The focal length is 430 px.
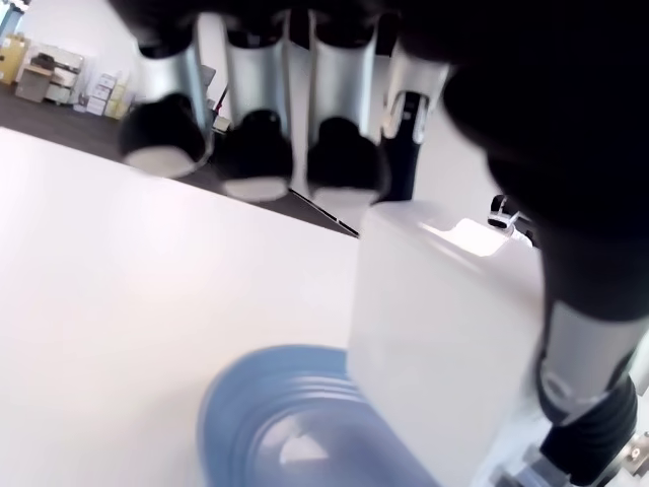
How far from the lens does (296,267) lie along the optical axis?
0.41m

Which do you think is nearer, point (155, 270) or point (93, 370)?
point (93, 370)

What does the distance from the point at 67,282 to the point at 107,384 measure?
0.251ft

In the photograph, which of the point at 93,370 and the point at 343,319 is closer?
the point at 93,370

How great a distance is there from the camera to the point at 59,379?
0.12m

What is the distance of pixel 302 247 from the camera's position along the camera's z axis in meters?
0.51

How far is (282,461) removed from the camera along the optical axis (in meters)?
0.14

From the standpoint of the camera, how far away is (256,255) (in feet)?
1.28

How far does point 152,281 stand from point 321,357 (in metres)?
0.12

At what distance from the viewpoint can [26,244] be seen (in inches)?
7.55

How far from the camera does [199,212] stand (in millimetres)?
442

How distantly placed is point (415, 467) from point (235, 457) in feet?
0.26

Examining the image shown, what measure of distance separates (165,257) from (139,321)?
0.325 ft

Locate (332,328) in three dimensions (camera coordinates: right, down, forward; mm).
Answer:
(6, 61, 297)

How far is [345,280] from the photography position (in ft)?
1.45

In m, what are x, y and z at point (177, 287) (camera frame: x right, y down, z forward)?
(-0.089, 0.027, 0.245)

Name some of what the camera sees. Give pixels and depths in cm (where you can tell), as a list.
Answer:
- plate [273, 425]: 15.4 cm
- charger [446, 326]
